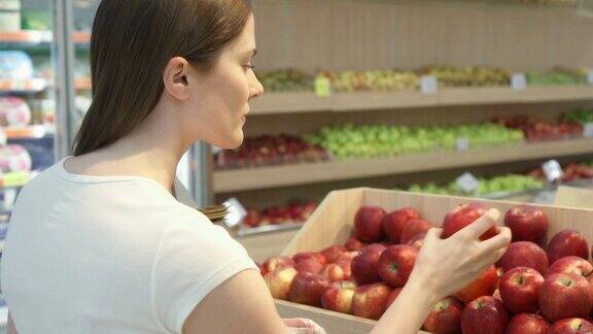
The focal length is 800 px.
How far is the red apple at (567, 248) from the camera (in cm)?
177.9
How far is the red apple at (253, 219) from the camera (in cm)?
453.1
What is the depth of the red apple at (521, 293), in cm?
157.2
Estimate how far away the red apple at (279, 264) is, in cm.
206.2
